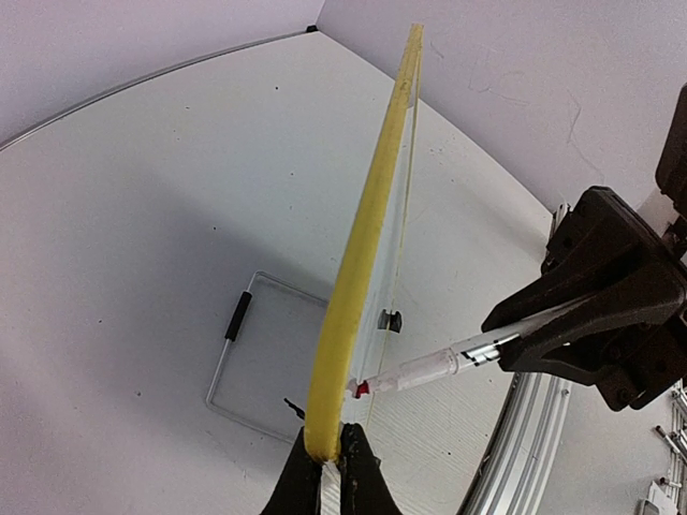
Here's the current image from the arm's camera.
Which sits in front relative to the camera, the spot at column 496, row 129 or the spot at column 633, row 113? the spot at column 633, row 113
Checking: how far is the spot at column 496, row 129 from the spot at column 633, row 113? 316 millimeters
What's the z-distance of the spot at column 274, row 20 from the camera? 709 millimeters
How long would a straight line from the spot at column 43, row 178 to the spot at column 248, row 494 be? 423 millimeters
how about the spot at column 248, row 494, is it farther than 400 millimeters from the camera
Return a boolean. false
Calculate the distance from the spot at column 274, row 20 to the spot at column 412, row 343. 732 millimeters
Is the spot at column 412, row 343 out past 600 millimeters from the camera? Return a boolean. false
